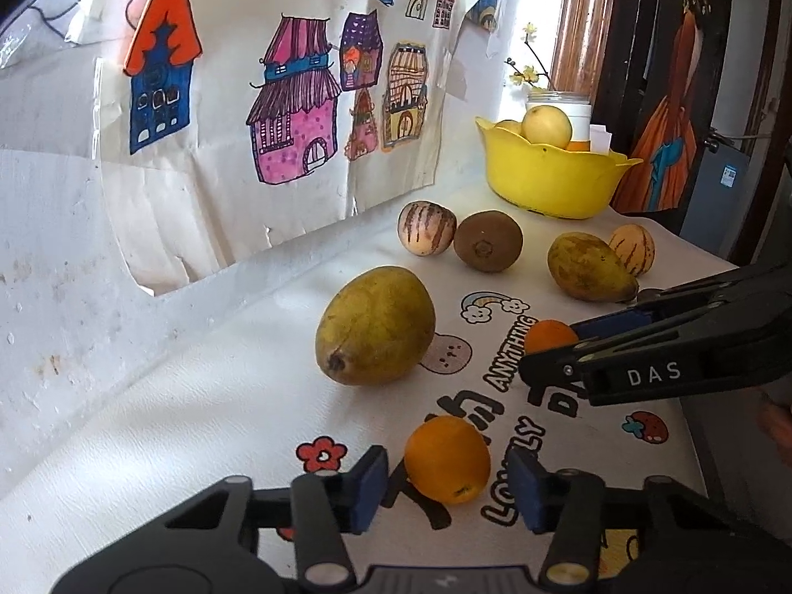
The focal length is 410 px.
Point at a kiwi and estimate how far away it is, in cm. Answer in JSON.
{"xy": [488, 241], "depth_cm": 30.9}
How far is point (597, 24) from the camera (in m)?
0.430
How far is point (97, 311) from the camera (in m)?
0.147
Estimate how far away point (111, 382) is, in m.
0.165
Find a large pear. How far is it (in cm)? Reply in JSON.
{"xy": [374, 334], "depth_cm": 17.9}
